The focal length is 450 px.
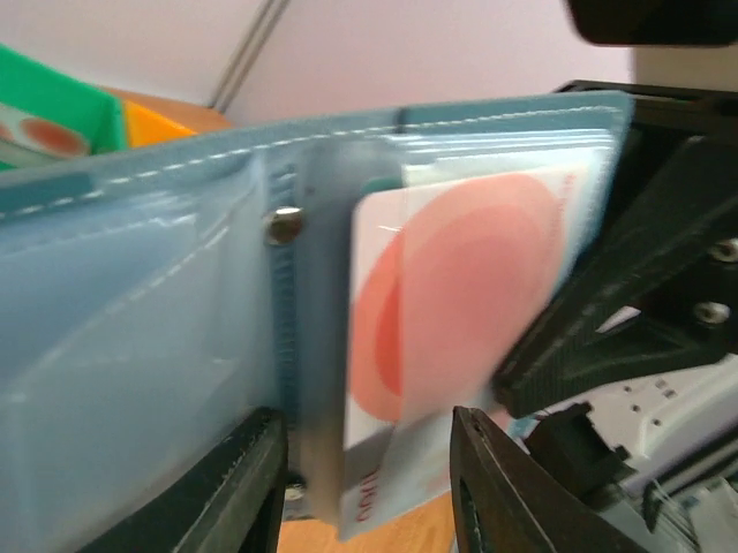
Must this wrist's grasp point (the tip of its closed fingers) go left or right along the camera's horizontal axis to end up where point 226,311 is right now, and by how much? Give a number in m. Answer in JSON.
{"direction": "left", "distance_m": 0.023}

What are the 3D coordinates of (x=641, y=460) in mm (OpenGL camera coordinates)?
(237, -160, -383)

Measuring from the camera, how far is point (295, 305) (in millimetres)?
78

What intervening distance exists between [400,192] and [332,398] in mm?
40

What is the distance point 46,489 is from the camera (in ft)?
0.216

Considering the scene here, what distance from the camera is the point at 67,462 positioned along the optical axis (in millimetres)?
66

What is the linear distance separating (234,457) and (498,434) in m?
0.044

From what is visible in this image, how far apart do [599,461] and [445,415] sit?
0.374 metres

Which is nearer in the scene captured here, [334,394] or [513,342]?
[334,394]

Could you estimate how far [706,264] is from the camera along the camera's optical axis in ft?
0.366

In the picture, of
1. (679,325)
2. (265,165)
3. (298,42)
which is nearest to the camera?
(265,165)

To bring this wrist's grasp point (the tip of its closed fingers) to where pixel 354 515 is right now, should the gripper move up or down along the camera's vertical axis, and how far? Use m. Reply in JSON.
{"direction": "down", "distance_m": 0.021}

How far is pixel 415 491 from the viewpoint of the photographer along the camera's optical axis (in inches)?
4.38

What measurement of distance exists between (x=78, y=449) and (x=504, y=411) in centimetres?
9.2

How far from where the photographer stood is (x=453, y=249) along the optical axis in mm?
79

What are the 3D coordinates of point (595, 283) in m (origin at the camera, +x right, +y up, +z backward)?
(0.052, -0.002, -0.101)

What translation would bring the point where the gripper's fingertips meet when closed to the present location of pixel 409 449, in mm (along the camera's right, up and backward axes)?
(9, -5, -4)

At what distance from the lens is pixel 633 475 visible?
1.285ft

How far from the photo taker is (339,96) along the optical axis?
0.775 m

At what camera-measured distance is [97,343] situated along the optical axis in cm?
6.3

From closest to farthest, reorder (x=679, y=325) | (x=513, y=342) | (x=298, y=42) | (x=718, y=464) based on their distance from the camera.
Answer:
(x=513, y=342) < (x=679, y=325) < (x=718, y=464) < (x=298, y=42)

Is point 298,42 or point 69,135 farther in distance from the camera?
point 298,42

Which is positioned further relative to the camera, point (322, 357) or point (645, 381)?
point (645, 381)

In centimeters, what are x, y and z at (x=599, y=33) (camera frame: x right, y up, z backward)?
(6.2, 6.4, -11.9)

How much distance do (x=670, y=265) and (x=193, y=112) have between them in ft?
2.639

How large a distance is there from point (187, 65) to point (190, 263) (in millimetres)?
819

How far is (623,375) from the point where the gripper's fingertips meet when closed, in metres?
0.072
